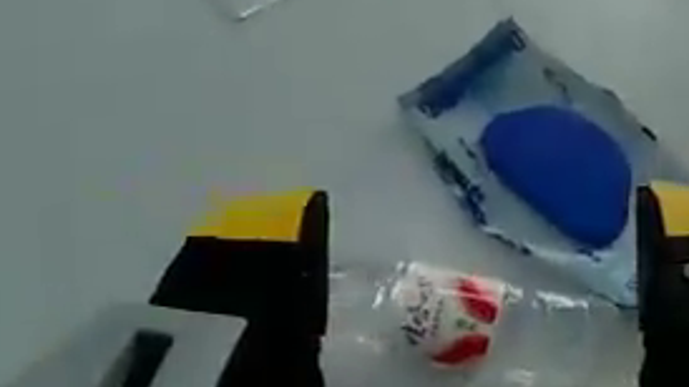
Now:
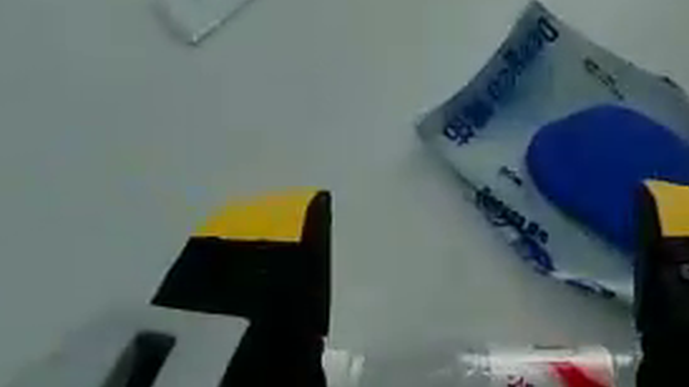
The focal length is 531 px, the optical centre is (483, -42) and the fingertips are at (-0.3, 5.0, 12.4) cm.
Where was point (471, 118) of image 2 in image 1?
[442, 99]
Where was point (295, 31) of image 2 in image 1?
[319, 21]
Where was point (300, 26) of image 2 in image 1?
[324, 18]
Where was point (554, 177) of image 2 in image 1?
[501, 154]
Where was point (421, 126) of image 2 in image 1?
[402, 99]
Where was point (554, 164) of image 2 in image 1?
[502, 145]
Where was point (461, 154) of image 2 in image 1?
[430, 125]
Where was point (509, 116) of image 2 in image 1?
[473, 102]
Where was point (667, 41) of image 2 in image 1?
[624, 66]
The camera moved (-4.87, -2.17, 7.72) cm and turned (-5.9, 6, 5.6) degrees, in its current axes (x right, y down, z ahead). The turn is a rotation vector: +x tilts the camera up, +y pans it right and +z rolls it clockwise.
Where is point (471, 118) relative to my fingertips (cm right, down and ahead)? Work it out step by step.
Match in image 1: (442, 99)
Lens distortion: small
Corrected for the turn = (442, 99) rotated by (5.9, -6, -5.6) degrees = (398, 49)
Shift in x = 398 - 471 = -73 px
Pixels from centre = 398 - 483 = -85 px
Depth = (focal length * move right - pixels from centre * move ahead) / shift = (531 * (-4.87) - (-85) * 7.72) / (-73) = (-2585.97 - (-656.2)) / (-73) = -1929.77 / (-73) = 26.4 cm
Right of the camera ~ -0.6 cm
Down from the camera ~ 8.2 cm
Offset = (right, down, depth) - fingertips = (-0.6, 8.2, 26.4) - (-0.3, 5.0, 12.4) = (-0.3, 3.2, 14.0) cm
If I closed now, would that point be between the fingertips? no
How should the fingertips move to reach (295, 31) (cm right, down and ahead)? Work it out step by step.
Match in image 1: (319, 21)
Lens distortion: small
Corrected for the turn = (319, 21) rotated by (5.9, -6, -5.6) degrees = (262, -14)
Shift in y = -14 - 31 = -45 px
Pixels from centre = -14 - (-42) = 28 px
Depth = (focal length * move down - pixels from centre * move ahead) / shift = (531 * (-2.17) - 28 * 7.72) / (-45) = (-1152.27 - 216.16) / (-45) = -1368.43 / (-45) = 30.4 cm
Right of the camera ~ -11.3 cm
Down from the camera ~ 4.4 cm
Offset = (right, down, depth) - fingertips = (-11.3, 4.4, 30.4) - (-0.3, 5.0, 12.4) = (-11.0, -0.6, 18.0) cm
If I closed now, would that point be between the fingertips? no
